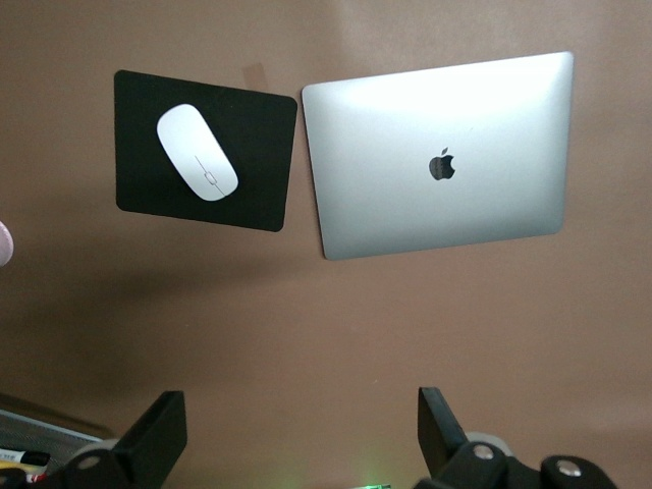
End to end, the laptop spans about 30.1 centimetres.
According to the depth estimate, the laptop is 46.3 centimetres from the camera.
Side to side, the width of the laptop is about 21.1 centimetres.
